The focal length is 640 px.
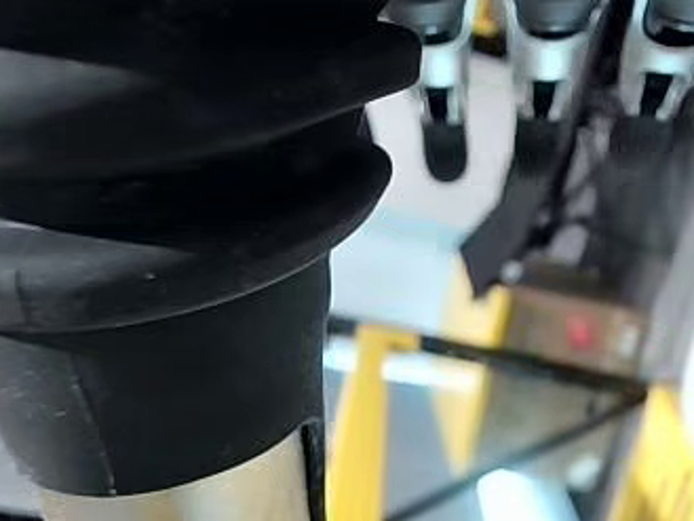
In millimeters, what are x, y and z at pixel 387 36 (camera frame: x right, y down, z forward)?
(4, -21, 59)

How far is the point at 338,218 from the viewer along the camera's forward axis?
0.201 ft

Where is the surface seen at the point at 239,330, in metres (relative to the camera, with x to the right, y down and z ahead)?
(-0.009, 0.006, 0.059)

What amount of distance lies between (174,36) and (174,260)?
1.7 cm

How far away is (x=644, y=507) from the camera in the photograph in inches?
35.21

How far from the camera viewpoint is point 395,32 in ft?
0.198

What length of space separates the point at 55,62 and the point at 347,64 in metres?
0.021

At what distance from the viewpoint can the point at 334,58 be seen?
0.053 meters

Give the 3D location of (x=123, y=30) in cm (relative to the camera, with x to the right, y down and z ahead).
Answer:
(-1.5, -1.5, 4.6)

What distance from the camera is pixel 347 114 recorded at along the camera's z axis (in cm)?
6.6

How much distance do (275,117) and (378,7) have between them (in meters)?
0.016

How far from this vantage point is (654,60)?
125mm

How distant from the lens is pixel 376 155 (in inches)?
2.75

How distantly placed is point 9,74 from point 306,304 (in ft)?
0.101

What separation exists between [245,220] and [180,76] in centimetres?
1.3

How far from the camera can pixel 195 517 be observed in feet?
0.211

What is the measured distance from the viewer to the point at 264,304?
0.060 meters
